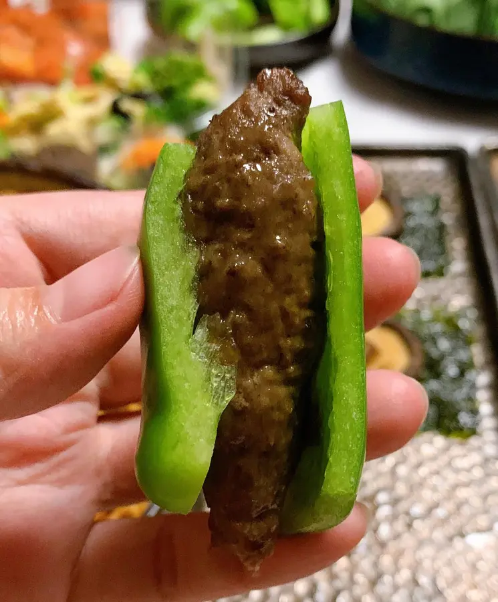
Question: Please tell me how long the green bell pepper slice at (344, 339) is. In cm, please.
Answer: about 7.3 cm

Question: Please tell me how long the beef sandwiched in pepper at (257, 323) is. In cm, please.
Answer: about 8.5 cm

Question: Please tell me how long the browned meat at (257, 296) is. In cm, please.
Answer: about 8.5 cm

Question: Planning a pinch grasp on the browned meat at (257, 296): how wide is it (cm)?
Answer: about 1.9 cm

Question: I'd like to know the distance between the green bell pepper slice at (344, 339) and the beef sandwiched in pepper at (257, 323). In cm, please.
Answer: about 1.5 cm

